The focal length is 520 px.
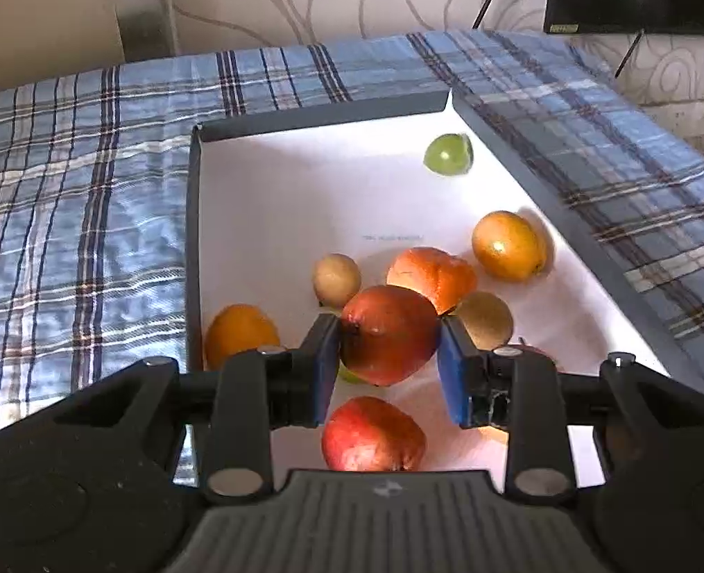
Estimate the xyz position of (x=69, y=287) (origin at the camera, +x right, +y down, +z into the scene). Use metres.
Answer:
(-0.158, 0.006, 0.260)

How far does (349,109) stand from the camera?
31.5 centimetres

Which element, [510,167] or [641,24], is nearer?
[510,167]

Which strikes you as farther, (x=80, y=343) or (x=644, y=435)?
(x=80, y=343)

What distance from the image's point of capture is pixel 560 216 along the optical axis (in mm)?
236

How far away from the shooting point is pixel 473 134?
0.31 m

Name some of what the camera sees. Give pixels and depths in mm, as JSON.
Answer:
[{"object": "white tray", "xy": [279, 201], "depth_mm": 301}, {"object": "blue plaid cloth", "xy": [8, 201], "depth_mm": 319}, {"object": "red pomegranate", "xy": [388, 344], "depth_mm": 139}]

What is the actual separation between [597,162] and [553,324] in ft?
0.54

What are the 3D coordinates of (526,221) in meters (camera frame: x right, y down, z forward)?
(0.091, -0.033, 0.259)

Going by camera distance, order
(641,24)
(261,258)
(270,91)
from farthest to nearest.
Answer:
(641,24) → (270,91) → (261,258)

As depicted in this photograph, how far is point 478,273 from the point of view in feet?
0.83

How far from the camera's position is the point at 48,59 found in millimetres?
461

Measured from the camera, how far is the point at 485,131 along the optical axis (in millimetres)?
295

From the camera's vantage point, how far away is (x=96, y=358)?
9.05 inches

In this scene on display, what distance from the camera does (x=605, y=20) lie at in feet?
1.82

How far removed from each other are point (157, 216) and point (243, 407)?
24.8cm

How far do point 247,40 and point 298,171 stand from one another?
0.34m
